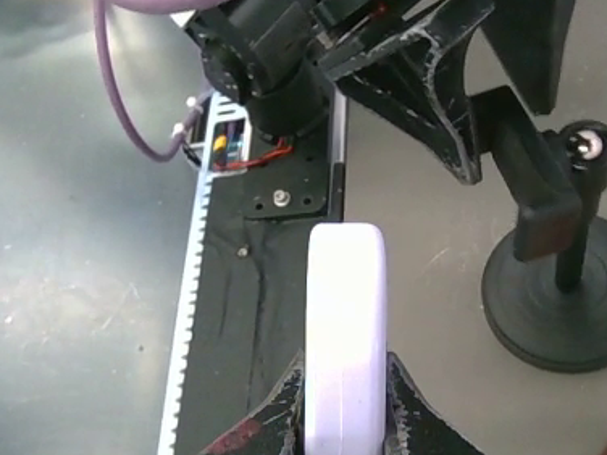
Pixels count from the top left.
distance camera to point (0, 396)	51.6cm
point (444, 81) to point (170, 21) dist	51.0cm
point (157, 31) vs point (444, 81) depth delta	44.9cm
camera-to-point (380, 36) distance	22.6cm
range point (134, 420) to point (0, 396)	12.6cm
